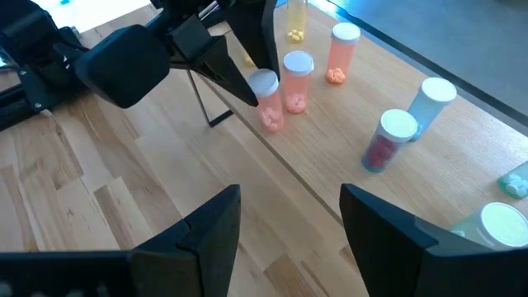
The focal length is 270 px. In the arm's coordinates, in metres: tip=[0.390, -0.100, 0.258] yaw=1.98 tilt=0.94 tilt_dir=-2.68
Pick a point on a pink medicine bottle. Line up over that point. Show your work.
Pink medicine bottle: pixel (298, 58)
Where the gripper would land: (292, 281)
Gap right in the image ≈ 0.011 m
Gap up in the image ≈ 0.153 m
Image right, in the arm's axes = (cos(yaw), sin(yaw)) = (cos(1.98), sin(1.98)) = (-0.398, 0.917)
Image up, in the arm's axes = (-sin(yaw), cos(yaw)) = (-0.917, -0.398)
Move = gap right * image right + gap up * image up = 0.011 * (-0.398, 0.917) + 0.153 * (-0.917, -0.398) = (-0.145, -0.051) m
New position = tip + move = (0.390, -0.100) + (-0.145, -0.051) = (0.245, -0.151) m
Length of the move = sqrt((-0.145)^2 + (-0.051)^2) = 0.154 m
Lined up to begin with (within 0.02 m)? 0.154 >= 0.02, so no
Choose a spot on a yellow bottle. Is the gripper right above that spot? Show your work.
Yellow bottle: pixel (295, 20)
Where the gripper would land: (292, 281)
Gap right in the image ≈ 0.014 m
Gap up in the image ≈ 0.262 m
Image right, in the arm's axes = (cos(yaw), sin(yaw)) = (cos(1.98), sin(1.98)) = (-0.398, 0.917)
Image up, in the arm's axes = (-sin(yaw), cos(yaw)) = (-0.917, -0.398)
Move = gap right * image right + gap up * image up = 0.014 * (-0.398, 0.917) + 0.262 * (-0.917, -0.398) = (-0.246, -0.091) m
New position = tip + move = (0.390, -0.100) + (-0.246, -0.091) = (0.144, -0.191) m
Length of the move = sqrt((-0.246)^2 + (-0.091)^2) = 0.262 m
Lined up (within 0.02 m)? 0.262 >= 0.02, so no
